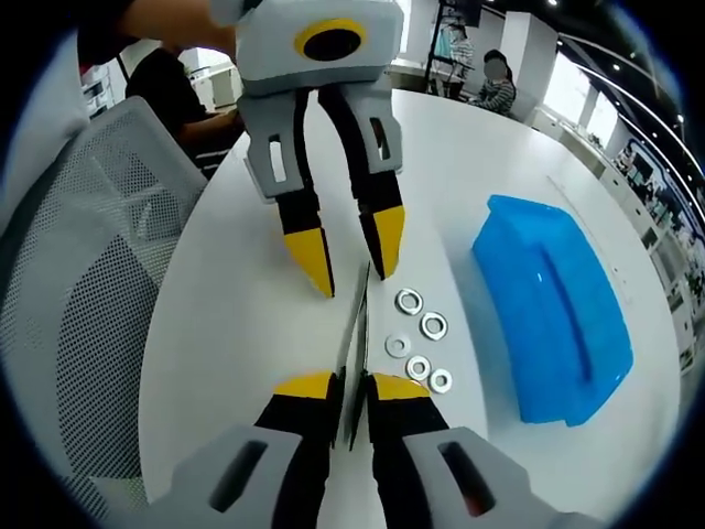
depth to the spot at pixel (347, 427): 10.5 cm.
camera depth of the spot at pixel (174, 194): 19.1 cm.
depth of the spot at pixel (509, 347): 13.0 cm.
